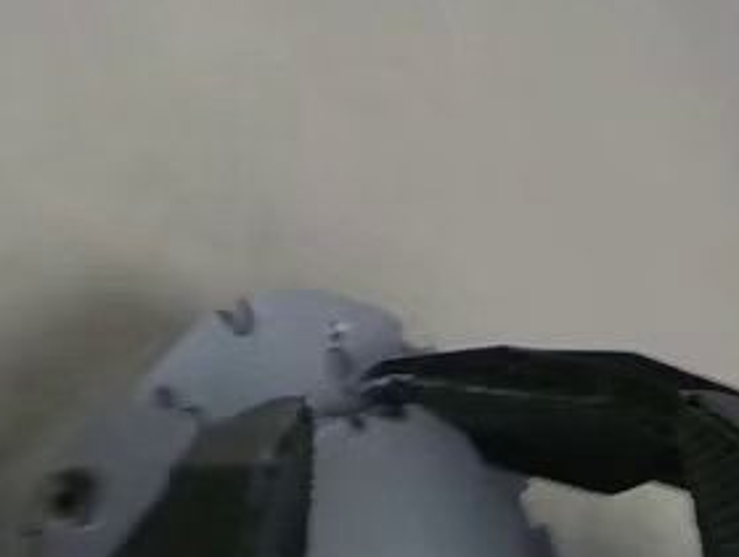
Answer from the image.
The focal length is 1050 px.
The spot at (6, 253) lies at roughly 0.169 m from the camera.
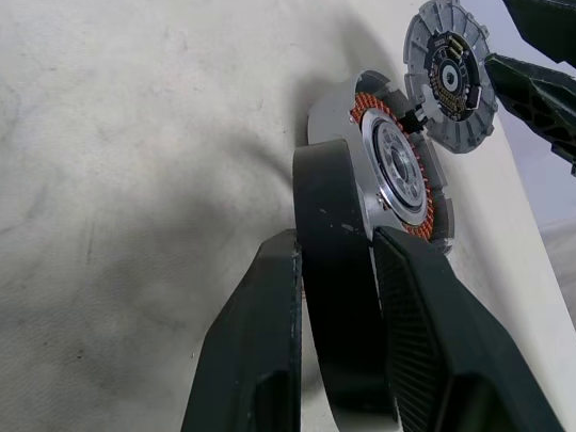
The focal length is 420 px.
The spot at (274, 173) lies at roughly 0.153 m from the camera.
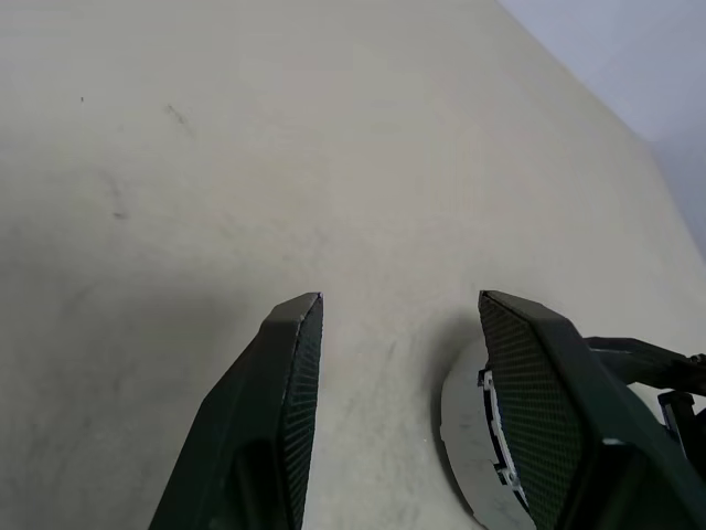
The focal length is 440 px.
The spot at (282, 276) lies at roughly 0.160 m from the camera.
